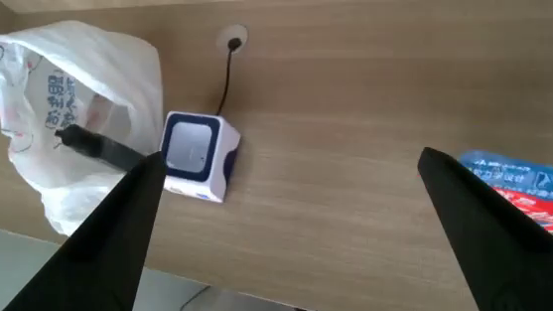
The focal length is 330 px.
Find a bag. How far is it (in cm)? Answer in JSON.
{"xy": [77, 71], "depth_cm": 47.1}
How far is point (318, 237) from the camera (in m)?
0.432
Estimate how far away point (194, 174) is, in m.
0.442
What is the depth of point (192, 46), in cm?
58.3
